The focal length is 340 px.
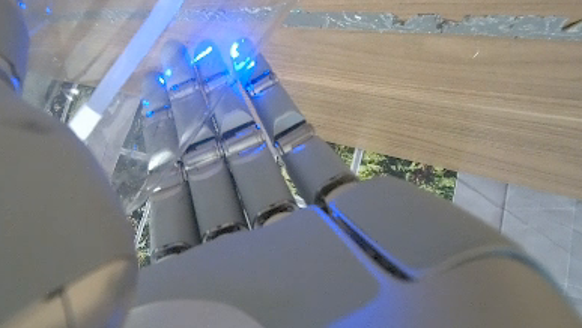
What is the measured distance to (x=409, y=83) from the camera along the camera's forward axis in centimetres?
30.6

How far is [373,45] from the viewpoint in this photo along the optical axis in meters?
0.27

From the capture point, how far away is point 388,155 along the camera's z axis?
0.48 m

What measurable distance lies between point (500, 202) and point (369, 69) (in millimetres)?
235

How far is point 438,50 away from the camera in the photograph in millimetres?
258

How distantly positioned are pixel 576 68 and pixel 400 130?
163 millimetres

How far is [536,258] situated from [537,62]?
0.24 meters

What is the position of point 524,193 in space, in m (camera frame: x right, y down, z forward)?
(0.242, 0.028, 0.434)

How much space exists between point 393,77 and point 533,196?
233 mm

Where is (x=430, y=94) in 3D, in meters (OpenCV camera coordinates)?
(0.110, -0.054, 0.312)

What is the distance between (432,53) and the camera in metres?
0.26

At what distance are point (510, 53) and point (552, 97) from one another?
54 millimetres

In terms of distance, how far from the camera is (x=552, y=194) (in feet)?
1.40

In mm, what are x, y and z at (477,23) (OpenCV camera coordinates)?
(105, -77, 226)

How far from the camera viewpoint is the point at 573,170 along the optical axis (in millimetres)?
363

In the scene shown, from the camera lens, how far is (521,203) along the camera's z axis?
1.418 feet

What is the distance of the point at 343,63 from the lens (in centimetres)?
30.7

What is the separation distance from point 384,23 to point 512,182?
0.895ft
